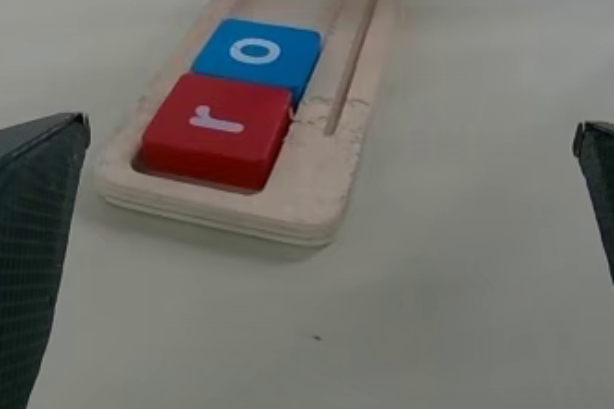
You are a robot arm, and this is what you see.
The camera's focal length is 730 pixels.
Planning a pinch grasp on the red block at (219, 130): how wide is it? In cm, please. around 3.5 cm
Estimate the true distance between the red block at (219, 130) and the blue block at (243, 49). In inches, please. around 1.6 in
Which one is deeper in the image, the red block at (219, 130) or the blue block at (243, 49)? the blue block
